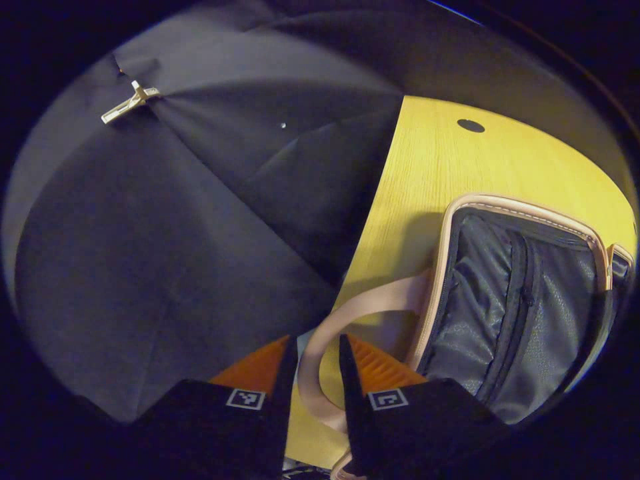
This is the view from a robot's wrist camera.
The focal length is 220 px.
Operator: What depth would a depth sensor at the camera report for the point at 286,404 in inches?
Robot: 2.6 inches
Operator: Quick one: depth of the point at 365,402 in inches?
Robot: 2.4 inches
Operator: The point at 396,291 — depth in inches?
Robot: 5.9 inches
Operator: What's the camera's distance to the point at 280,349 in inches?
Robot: 4.4 inches
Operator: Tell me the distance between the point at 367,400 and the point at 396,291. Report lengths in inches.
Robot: 4.0 inches
